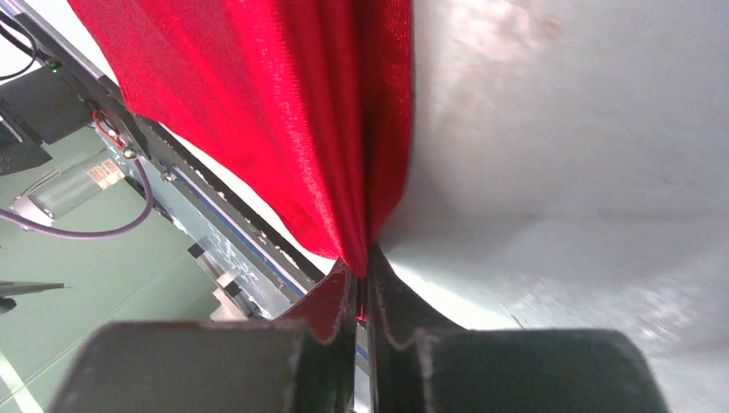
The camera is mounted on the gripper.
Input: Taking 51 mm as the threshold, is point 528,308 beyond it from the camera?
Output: Yes
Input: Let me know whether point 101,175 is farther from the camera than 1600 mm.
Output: No
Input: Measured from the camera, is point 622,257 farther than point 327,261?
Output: No
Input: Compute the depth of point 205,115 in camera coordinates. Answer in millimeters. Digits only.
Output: 175
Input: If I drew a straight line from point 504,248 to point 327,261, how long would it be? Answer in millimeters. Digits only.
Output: 140
